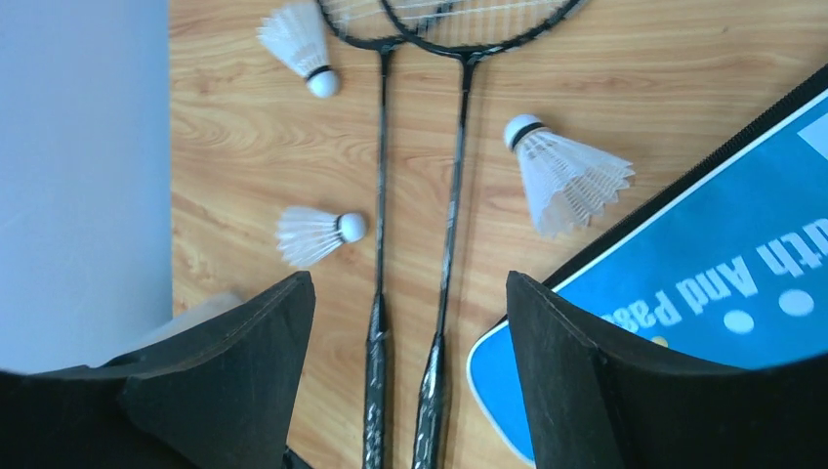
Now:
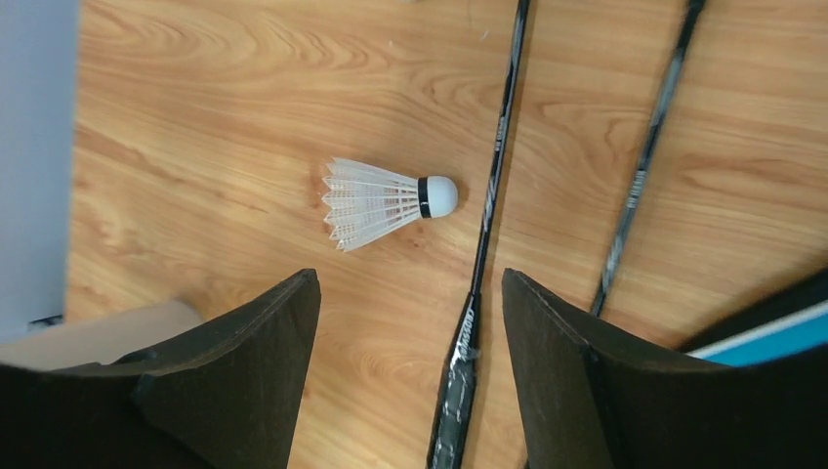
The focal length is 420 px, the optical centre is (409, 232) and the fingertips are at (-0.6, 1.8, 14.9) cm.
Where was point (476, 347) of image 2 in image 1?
[382, 331]
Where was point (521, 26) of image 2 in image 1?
[385, 110]
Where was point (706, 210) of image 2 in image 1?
[504, 225]
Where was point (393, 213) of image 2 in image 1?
[321, 241]
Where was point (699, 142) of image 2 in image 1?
[492, 176]
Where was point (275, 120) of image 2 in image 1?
[271, 181]
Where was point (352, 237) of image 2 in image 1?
[299, 258]
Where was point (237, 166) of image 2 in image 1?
[254, 214]
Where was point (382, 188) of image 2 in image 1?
[312, 225]
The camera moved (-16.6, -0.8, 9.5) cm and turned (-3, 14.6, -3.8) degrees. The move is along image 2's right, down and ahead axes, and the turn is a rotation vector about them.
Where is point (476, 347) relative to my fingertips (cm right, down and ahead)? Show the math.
In image 1: (382, 331)
Lens distortion: small
Corrected for the turn = (382, 331) rotated by (3, -14.6, 3.8) degrees = (265, 307)
Parallax in x = 265 - 476 = -211 px
Pixels from centre = 265 - 409 = -144 px
Depth = (focal length × move right - pixels from centre × move ahead) / parallax = (420 × (-16.6) - (-144) × 9.5) / (-211) = (-6972 - (-1368)) / (-211) = -5604 / (-211) = 26.6 cm
Right of the camera = (x - centre x) × depth / focal length = (476 - 409) × 26.6 / 420 = 4.2 cm
Down from the camera = (y - centre y) × depth / focal length = (347 - 232) × 26.6 / 420 = 7.3 cm
From the fingertips = (right, down, depth) - fingertips = (4.2, 7.3, 26.6) - (-0.6, 1.8, 14.9) = (4.8, 5.5, 11.7) cm
Between the fingers? no
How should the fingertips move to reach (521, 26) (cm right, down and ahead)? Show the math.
In image 1: (385, 110)
Lens distortion: small
Corrected for the turn = (385, 110) rotated by (3, -14.6, 3.8) degrees = (282, 74)
Parallax in x = 282 - 521 = -239 px
Pixels from centre = 282 - 409 = -127 px
Depth = (focal length × move right - pixels from centre × move ahead) / parallax = (420 × (-16.6) - (-127) × 9.5) / (-239) = (-6972 - (-1206.5)) / (-239) = -5765.5 / (-239) = 24.1 cm
Right of the camera = (x - centre x) × depth / focal length = (521 - 409) × 24.1 / 420 = 6.4 cm
Down from the camera = (y - centre y) × depth / focal length = (26 - 232) × 24.1 / 420 = -11.8 cm
From the fingertips = (right, down, depth) - fingertips = (6.4, -11.8, 24.1) - (-0.6, 1.8, 14.9) = (7.0, -13.6, 9.2) cm
Between the fingers? no
